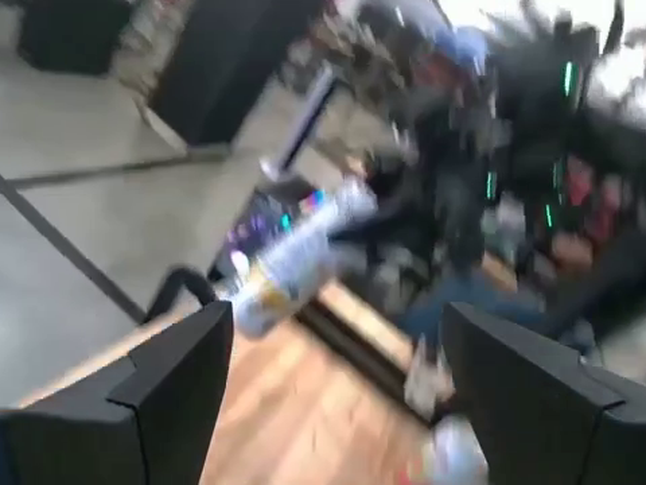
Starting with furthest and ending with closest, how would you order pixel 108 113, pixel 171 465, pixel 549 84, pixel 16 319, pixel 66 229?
pixel 108 113
pixel 66 229
pixel 16 319
pixel 549 84
pixel 171 465

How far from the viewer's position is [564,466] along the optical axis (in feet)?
0.218

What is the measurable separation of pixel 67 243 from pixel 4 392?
0.711 meters

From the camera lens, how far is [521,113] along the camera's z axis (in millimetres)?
320

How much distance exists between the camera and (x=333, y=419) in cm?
58.9

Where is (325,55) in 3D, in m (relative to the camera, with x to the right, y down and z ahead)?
(0.017, -2.008, 4.707)

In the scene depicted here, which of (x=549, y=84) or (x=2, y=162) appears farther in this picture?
(x=2, y=162)

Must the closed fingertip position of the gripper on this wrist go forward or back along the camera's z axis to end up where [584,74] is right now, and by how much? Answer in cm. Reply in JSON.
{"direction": "forward", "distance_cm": 19.2}

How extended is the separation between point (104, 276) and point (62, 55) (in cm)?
181.3

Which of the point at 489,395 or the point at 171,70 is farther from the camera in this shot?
the point at 171,70

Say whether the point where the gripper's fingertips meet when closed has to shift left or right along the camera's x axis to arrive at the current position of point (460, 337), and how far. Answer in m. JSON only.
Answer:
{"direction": "right", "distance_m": 0.025}

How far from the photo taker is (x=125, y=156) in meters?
2.484

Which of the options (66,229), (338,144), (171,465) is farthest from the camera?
(338,144)

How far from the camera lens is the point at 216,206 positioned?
2.635 m

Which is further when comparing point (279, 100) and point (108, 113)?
point (279, 100)

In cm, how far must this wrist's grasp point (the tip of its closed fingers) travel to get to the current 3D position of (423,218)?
22.3

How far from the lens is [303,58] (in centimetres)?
471.3

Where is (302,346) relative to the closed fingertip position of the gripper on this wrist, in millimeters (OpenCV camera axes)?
(-38, 141, 563)

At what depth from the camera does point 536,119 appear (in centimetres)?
32.1

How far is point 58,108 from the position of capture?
97.02 inches

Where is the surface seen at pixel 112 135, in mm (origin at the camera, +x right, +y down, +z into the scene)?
(-1276, -648, 2580)

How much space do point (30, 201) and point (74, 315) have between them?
641 mm

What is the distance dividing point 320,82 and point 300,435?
2913mm

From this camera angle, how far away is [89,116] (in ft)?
8.505

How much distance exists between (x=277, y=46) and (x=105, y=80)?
131.5 centimetres

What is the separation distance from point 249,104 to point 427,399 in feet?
9.152

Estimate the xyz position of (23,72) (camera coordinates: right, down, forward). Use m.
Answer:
(-1.818, -1.034, 2.551)
